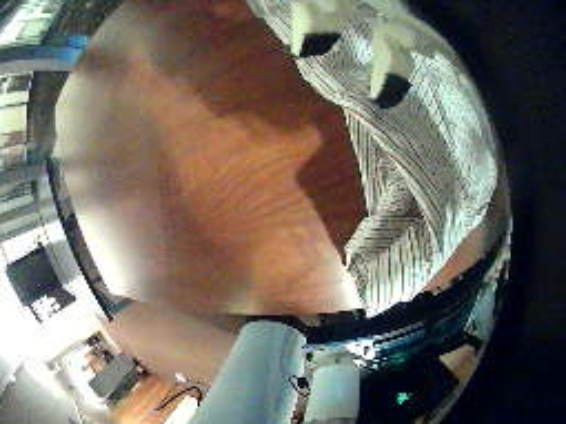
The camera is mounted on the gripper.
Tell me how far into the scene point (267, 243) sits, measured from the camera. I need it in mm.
160 mm
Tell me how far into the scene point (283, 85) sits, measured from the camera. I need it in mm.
124 mm
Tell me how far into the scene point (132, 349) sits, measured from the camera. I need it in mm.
2107 mm
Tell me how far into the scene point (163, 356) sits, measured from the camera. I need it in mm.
1738 mm
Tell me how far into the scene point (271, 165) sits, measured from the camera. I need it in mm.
142 mm
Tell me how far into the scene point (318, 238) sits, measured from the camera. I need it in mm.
154 mm
